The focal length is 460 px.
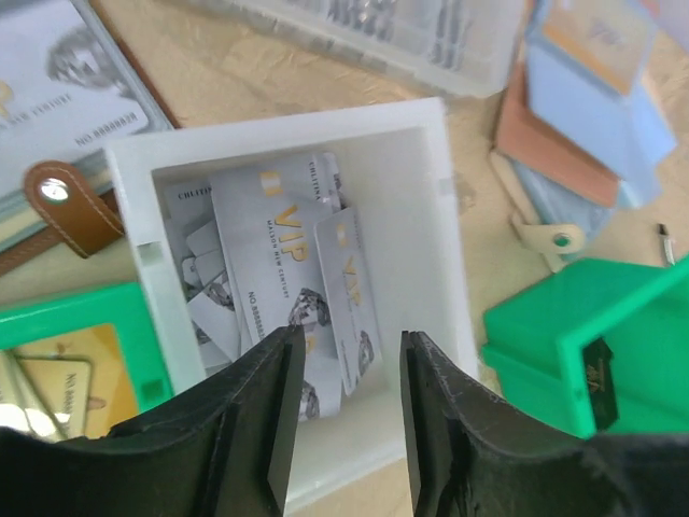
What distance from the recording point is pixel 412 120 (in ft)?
0.577

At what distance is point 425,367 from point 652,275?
0.225m

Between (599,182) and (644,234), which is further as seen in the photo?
(644,234)

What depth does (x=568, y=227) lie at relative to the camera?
0.262 m

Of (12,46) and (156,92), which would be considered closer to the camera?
(12,46)

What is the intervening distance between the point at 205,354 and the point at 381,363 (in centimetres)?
9.4

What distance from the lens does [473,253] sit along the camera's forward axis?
29.4cm

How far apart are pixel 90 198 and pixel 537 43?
261 millimetres

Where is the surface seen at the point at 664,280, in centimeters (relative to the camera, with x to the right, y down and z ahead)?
(18.4, 1.3, 25.2)

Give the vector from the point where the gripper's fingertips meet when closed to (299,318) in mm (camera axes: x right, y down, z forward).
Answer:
(-24, 4, 83)

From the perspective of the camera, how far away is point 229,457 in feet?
0.235

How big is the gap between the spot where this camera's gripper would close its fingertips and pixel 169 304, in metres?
0.058

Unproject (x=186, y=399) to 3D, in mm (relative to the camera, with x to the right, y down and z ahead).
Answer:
(-30, 27, 89)

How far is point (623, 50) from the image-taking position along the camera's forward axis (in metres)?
0.307

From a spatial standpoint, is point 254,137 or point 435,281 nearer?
point 254,137

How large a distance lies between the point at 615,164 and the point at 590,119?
34 mm

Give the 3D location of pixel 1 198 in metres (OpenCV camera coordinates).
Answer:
(-0.131, -0.023, 0.185)

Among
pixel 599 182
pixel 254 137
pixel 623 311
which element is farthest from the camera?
pixel 599 182

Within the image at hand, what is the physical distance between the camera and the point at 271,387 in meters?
0.101

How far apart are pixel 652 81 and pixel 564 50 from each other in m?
0.114

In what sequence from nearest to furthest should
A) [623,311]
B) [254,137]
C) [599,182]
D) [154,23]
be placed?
1. [254,137]
2. [154,23]
3. [623,311]
4. [599,182]

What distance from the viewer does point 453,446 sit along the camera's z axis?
6.0cm

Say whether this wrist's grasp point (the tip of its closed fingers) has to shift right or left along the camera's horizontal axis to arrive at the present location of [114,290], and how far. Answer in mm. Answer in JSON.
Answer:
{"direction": "left", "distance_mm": 71}

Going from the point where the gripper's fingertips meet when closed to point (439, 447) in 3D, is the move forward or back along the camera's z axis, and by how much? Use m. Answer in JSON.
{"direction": "back", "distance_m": 0.079}

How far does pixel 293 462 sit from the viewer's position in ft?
0.732

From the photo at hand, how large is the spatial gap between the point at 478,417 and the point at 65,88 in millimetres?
198

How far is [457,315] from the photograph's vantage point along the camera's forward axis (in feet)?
0.649
